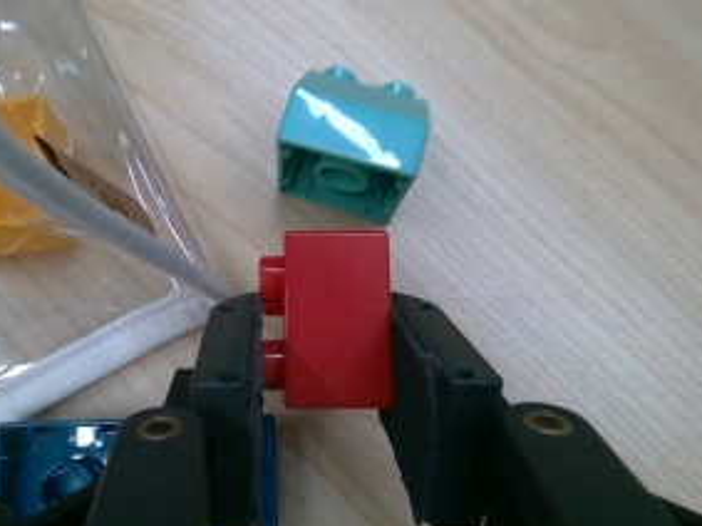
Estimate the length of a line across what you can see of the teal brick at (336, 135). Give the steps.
Real size ≈ 3.1 cm
Opposite edges: (284, 119), (421, 163)
Apparent size = √((421 - 284)² + (163 - 119)²) = 144 px
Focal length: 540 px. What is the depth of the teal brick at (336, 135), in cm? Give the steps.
Distance from the camera = focal length · real size / apparent size = 540 · 3.1 / 144 = 11.6 cm
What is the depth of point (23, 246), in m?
0.134
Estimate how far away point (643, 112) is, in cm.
15.1
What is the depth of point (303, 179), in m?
0.141
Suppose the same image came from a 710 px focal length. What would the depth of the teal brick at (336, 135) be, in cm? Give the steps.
Distance from the camera = focal length · real size / apparent size = 710 · 3.1 / 144 = 15.3 cm
